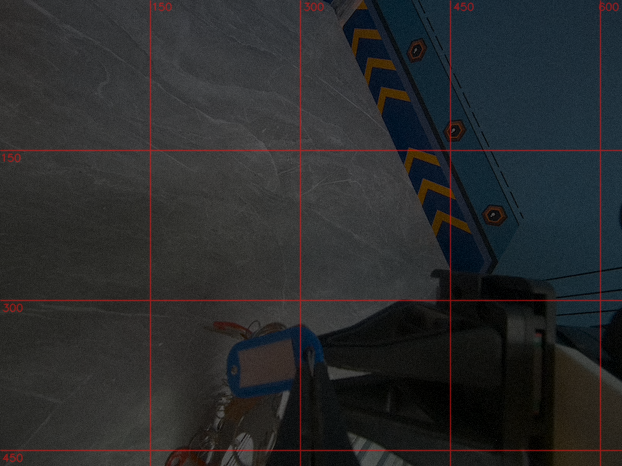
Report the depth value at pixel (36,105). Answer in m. 0.223
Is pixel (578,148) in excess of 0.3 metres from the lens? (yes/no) Yes.
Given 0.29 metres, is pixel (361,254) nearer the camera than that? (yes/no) No.
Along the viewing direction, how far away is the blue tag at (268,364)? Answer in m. 0.117
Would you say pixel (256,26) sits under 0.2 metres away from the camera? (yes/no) No.
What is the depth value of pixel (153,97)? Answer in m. 0.288
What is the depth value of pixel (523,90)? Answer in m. 0.491
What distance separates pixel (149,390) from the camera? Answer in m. 0.215
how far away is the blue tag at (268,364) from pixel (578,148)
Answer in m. 0.634
